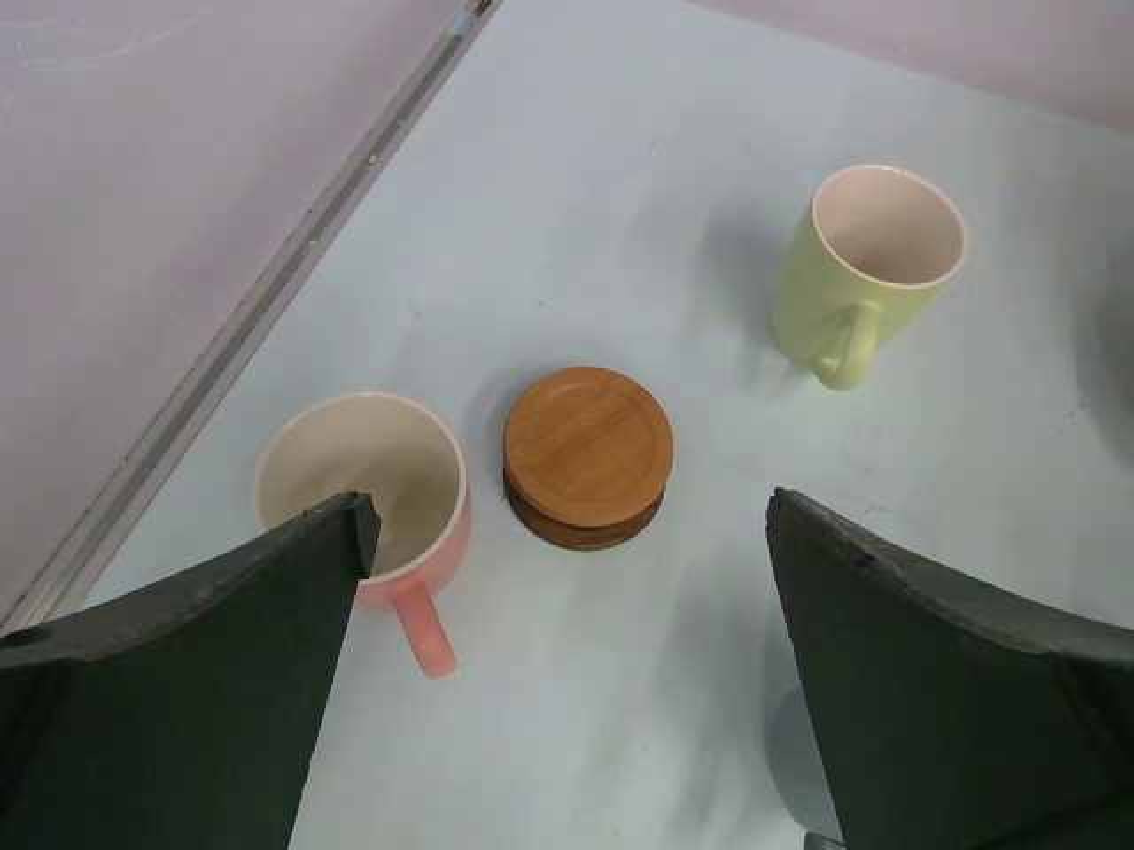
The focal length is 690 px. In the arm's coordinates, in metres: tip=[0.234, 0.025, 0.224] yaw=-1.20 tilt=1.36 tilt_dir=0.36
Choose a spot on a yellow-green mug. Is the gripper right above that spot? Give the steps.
Yellow-green mug: at (879, 239)
Going straight down, the gripper lands at: (547, 668)
Gap right in the picture ≈ 0.184 m
Gap up in the picture ≈ 0.220 m
Picture right, in the arm's axes = (cos(yaw), sin(yaw)) = (cos(-1.20), sin(-1.20)) = (0.362, -0.932)
Picture up, in the arm's axes = (-sin(yaw), cos(yaw)) = (0.932, 0.362)
Move = gap right × picture right + gap up × picture up = 0.184 × (0.362, -0.932) + 0.220 × (0.932, 0.362) = (0.272, -0.092) m
Target = tip + move = (0.234, 0.025) + (0.272, -0.092) = (0.506, -0.067) m
Distance to move = √(0.272² + (-0.092)²) = 0.287 m
Lined up (within 0.02 m)? 0.287 ≥ 0.02, so no
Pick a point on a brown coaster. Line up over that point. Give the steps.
Brown coaster: at (589, 438)
Going straight down, the gripper lands at: (547, 668)
Gap right in the picture ≈ 0.020 m
Gap up in the picture ≈ 0.111 m
Picture right, in the arm's axes = (cos(yaw), sin(yaw)) = (cos(-1.20), sin(-1.20)) = (0.362, -0.932)
Picture up, in the arm's axes = (-sin(yaw), cos(yaw)) = (0.932, 0.362)
Move = gap right × picture right + gap up × picture up = 0.020 × (0.362, -0.932) + 0.111 × (0.932, 0.362) = (0.111, 0.022) m
Target = tip + move = (0.234, 0.025) + (0.111, 0.022) = (0.345, 0.047) m
Distance to move = √(0.111² + 0.022²) = 0.113 m
Lined up to begin with (within 0.02 m)? 0.113 ≥ 0.02, so no
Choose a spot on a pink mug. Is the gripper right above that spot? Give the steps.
Pink mug: at (380, 443)
Going straight down, the gripper lands at: (547, 668)
Gap right in the picture ≈ -0.078 m
Gap up in the picture ≈ 0.086 m
Picture right, in the arm's axes = (cos(yaw), sin(yaw)) = (cos(-1.20), sin(-1.20)) = (0.362, -0.932)
Picture up, in the arm's axes = (-sin(yaw), cos(yaw)) = (0.932, 0.362)
Move = gap right × picture right + gap up × picture up = -0.078 × (0.362, -0.932) + 0.086 × (0.932, 0.362) = (0.052, 0.104) m
Target = tip + move = (0.234, 0.025) + (0.052, 0.104) = (0.286, 0.129) m
Distance to move = √(0.052² + 0.104²) = 0.116 m
Lined up (within 0.02 m)? 0.116 ≥ 0.02, so no
